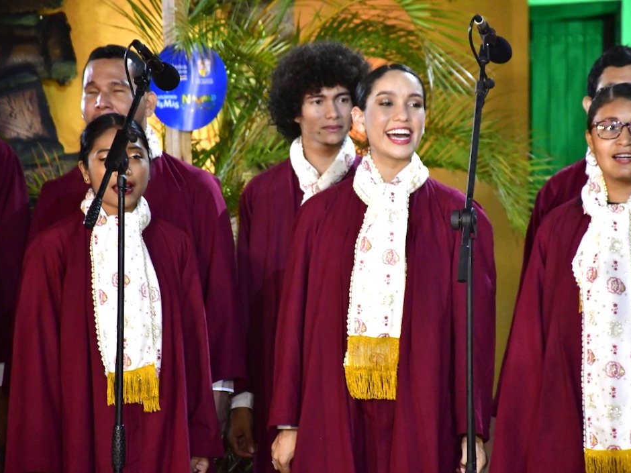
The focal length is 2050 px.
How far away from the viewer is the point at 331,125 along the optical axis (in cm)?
870

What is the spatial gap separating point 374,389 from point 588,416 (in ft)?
2.43

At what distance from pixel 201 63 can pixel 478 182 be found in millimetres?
2585

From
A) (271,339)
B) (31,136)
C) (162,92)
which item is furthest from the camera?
(31,136)

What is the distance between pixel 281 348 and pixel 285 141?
159 inches

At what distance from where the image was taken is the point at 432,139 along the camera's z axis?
11872mm

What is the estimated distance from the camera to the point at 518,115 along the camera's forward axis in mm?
13314

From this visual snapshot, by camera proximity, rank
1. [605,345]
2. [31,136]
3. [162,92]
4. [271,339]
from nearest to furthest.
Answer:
[605,345]
[271,339]
[162,92]
[31,136]

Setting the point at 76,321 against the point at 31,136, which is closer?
the point at 76,321

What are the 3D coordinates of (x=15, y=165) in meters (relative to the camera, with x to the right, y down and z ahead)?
(-1.27, -0.30, 8.66)

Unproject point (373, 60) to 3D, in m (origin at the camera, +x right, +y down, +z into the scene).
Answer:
(0.35, -1.05, 12.19)

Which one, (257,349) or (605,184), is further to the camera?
(257,349)

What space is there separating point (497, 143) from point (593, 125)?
4.59 meters

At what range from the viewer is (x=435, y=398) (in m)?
6.73

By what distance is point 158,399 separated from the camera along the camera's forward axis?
702 cm

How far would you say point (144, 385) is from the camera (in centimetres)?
694

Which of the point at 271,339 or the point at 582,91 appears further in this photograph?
the point at 582,91

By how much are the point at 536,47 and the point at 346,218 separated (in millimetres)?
6443

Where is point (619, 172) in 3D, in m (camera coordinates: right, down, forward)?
(0.99, -0.21, 6.66)

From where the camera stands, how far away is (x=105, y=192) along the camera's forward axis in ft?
23.8

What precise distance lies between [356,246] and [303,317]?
1.11 ft

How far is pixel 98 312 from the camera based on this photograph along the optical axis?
7.03 m

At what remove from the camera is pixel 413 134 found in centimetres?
728
